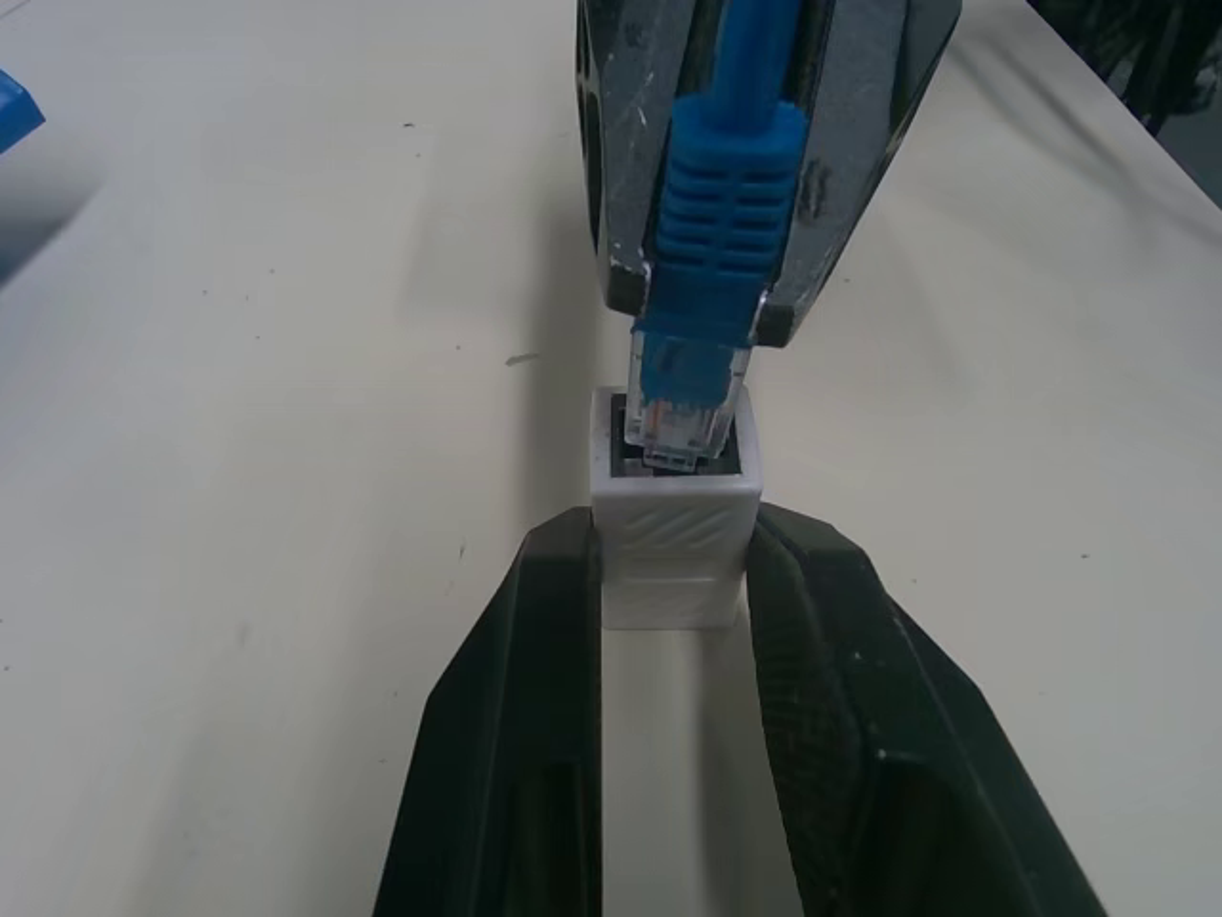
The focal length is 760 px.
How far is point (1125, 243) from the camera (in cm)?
17.4
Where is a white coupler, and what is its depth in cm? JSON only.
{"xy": [674, 528], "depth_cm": 9.0}
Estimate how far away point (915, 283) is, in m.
0.162
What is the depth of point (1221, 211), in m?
0.181
